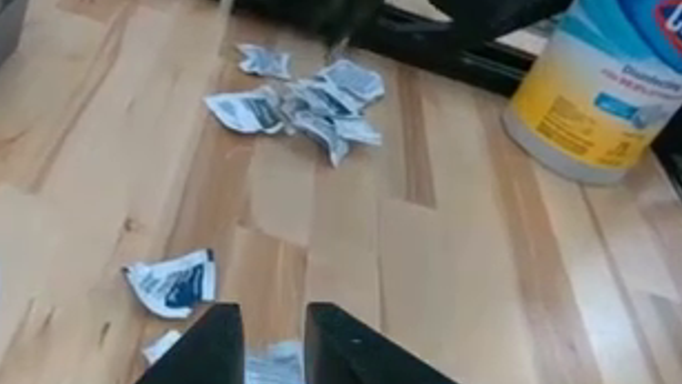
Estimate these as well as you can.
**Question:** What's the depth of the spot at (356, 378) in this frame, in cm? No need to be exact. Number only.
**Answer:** 8

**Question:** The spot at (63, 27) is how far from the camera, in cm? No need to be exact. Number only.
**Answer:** 51

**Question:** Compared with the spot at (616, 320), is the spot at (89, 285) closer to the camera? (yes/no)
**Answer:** yes

